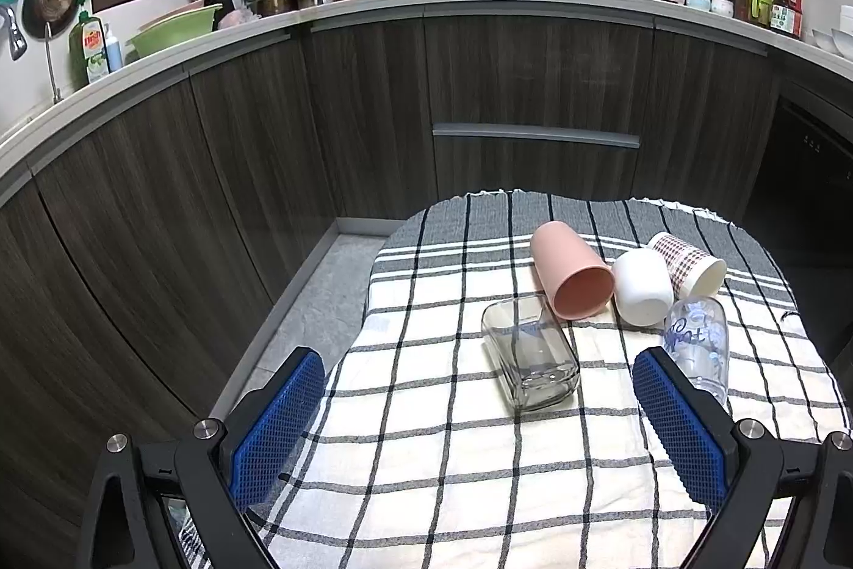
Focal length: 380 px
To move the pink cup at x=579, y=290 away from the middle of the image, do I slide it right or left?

right

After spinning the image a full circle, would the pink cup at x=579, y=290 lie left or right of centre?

right

